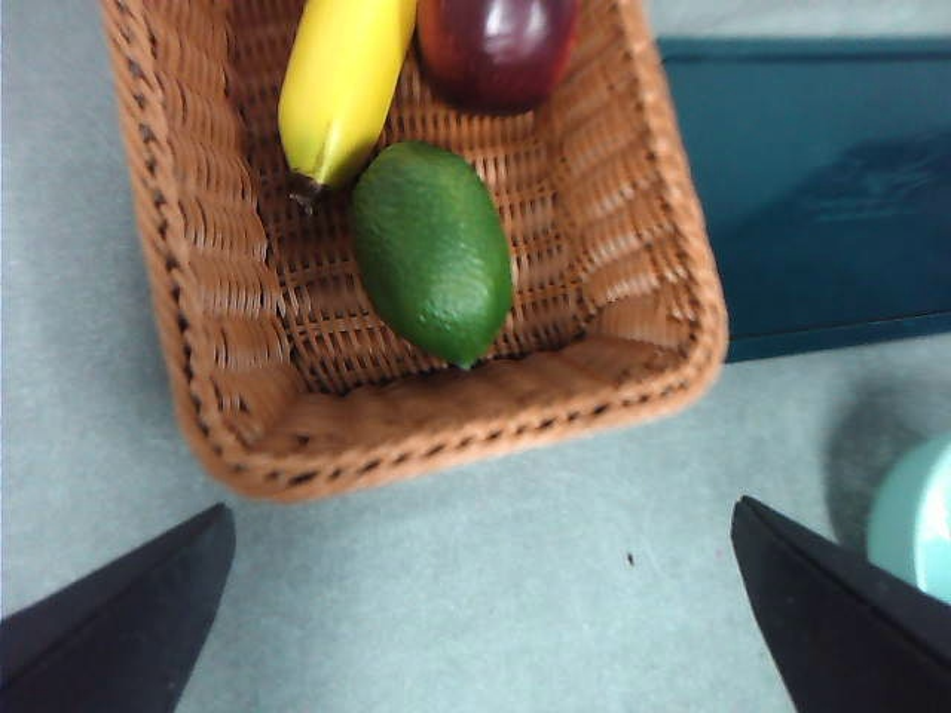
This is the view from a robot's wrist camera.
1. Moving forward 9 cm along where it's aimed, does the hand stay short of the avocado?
Yes.
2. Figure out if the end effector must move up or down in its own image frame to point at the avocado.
Up.
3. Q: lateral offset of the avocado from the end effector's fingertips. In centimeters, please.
Left: 2.0 cm.
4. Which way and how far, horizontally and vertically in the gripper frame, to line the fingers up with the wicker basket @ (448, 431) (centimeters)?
Left: 1.4 cm; down: 3.3 cm.
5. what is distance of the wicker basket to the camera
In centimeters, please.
Approximately 22.8 cm.
